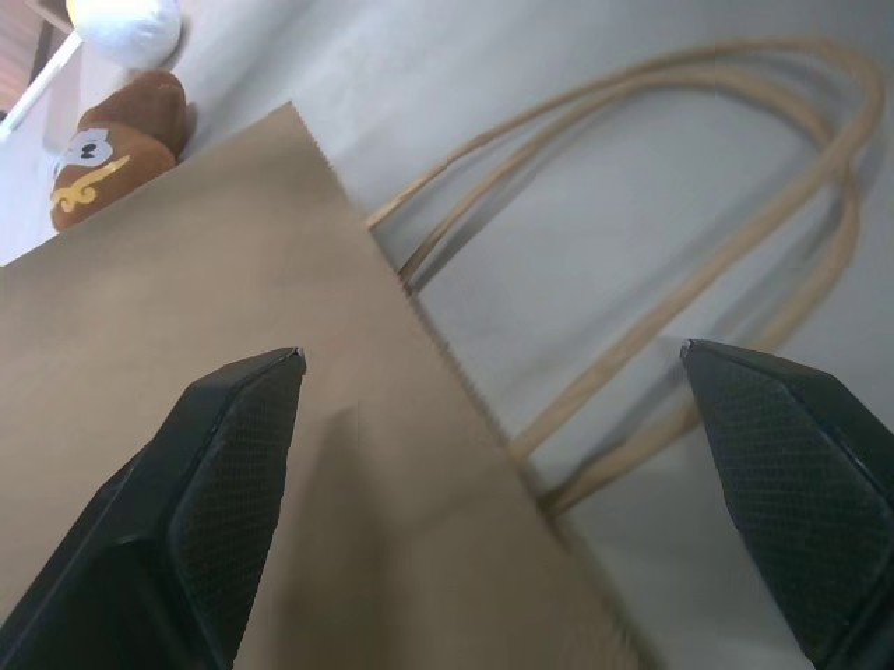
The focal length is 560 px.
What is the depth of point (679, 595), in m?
0.087
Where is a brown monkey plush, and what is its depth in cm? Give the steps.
Location: (129, 140)
Edge pixels: (51, 193), (185, 101)
Span in pixels = sqrt((185 - 51)^2 + (193 - 101)^2) = 163 px
True span: about 8.3 cm
Distance = focal length * true span / span in pixels = 560 * 8.3 / 163 = 28.5 cm
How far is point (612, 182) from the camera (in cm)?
13.1
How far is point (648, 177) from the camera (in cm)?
12.6
